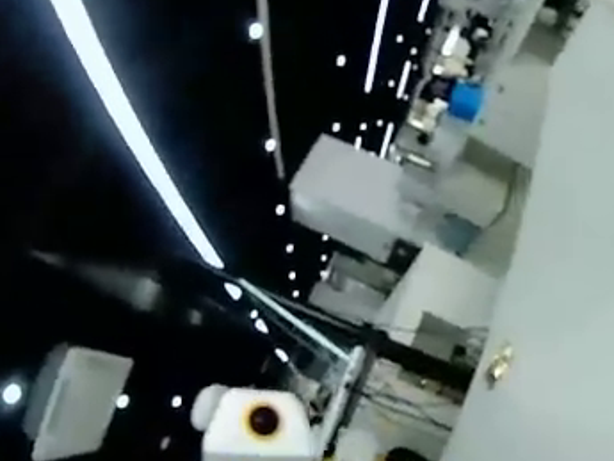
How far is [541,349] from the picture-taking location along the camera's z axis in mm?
340

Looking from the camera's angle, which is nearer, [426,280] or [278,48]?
[426,280]

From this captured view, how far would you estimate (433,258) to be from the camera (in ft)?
6.676

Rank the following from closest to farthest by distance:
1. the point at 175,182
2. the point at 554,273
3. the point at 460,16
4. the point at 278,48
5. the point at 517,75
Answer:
the point at 554,273 < the point at 517,75 < the point at 175,182 < the point at 278,48 < the point at 460,16

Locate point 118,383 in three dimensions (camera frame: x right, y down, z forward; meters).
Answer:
(-1.569, 1.147, 2.559)

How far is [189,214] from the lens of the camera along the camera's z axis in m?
3.081

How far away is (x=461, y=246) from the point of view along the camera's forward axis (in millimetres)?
3997

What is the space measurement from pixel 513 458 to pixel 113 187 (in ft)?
9.152

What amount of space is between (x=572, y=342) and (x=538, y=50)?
2.761m

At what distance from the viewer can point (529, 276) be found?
474 millimetres

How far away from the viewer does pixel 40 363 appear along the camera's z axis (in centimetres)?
210.3

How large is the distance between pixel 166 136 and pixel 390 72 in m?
3.819

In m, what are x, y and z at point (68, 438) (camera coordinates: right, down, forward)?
(-1.844, 1.403, 2.028)

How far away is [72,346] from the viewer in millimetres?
2082

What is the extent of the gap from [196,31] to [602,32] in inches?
106.36

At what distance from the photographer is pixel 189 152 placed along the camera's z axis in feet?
10.422

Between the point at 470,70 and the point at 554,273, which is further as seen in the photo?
the point at 470,70

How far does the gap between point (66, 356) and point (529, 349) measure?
2523mm

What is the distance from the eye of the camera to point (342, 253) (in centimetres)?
558.7

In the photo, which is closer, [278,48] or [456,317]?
[456,317]

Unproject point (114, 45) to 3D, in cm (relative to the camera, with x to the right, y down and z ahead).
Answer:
(-121.5, -120.5, 190.9)

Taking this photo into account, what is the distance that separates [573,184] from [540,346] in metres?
0.256

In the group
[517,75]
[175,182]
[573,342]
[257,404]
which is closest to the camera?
[257,404]
